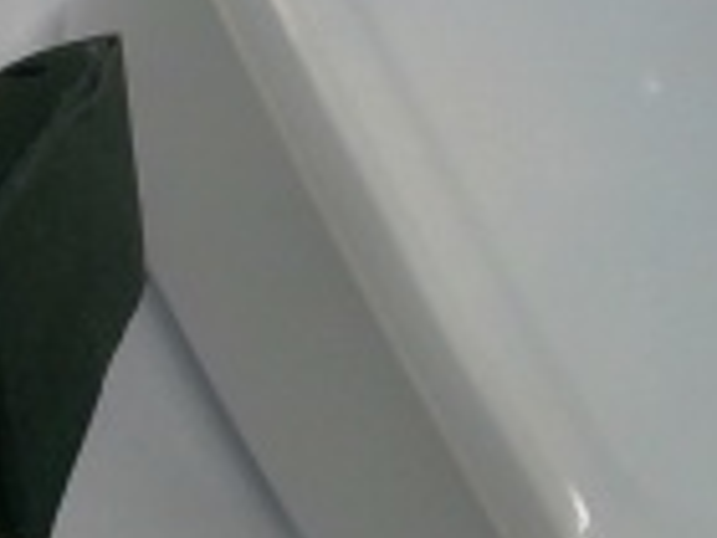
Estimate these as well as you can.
Taking depth into account, point (586, 74) and point (622, 48) are 1.0 cm apart.
The distance of point (340, 171) from point (478, 110) is about 2.1 cm.
In this image, the depth of point (458, 7) is roughly 13.2 cm.
The camera is separated from point (478, 110) by 13.0 cm.
Seen from the camera, point (586, 74) lies at a depth of 14.3 cm.
A string stretched from point (458, 7) to point (535, 48) would measure 1.3 cm.
In camera coordinates, point (381, 53) has a depth of 12.2 cm.
The range from the camera to point (340, 171) is 11.9 cm.
